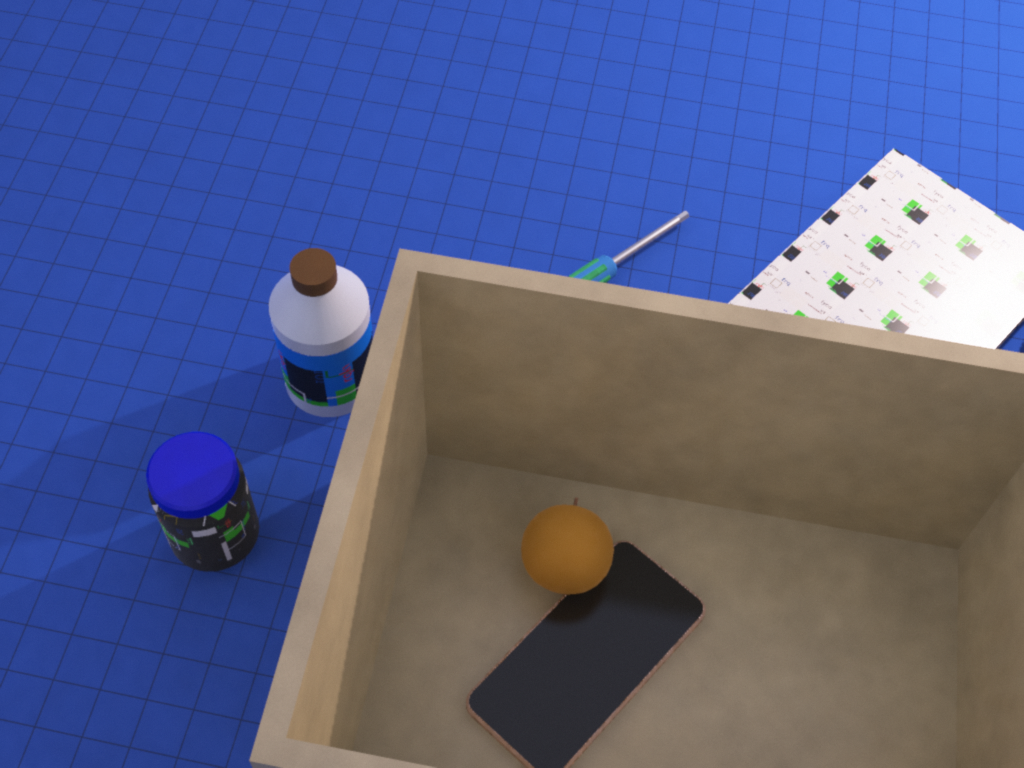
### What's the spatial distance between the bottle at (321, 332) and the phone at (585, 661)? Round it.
27cm.

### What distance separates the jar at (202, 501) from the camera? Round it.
81cm.

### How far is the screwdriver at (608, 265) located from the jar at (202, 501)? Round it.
37cm.

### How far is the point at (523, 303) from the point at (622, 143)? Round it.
38cm.

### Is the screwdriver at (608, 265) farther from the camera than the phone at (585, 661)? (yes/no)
Yes.

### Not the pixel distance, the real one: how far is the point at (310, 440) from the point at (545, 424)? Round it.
18cm.

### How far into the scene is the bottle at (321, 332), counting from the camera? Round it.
87cm.

